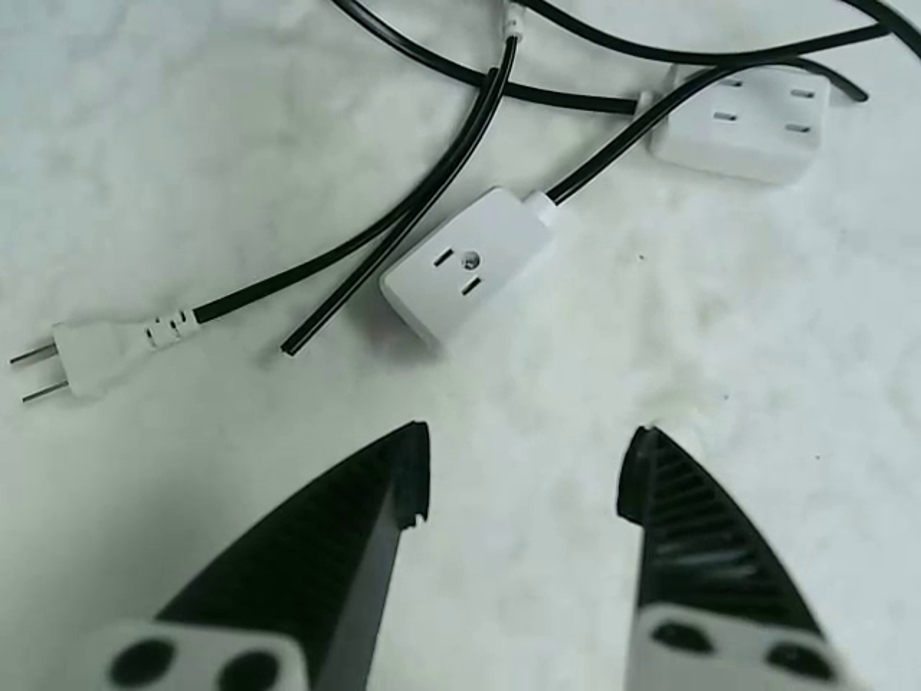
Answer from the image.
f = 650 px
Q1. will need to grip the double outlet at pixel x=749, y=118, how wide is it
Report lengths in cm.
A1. about 4.2 cm

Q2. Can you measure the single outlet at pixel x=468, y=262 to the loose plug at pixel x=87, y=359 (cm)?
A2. about 11.6 cm

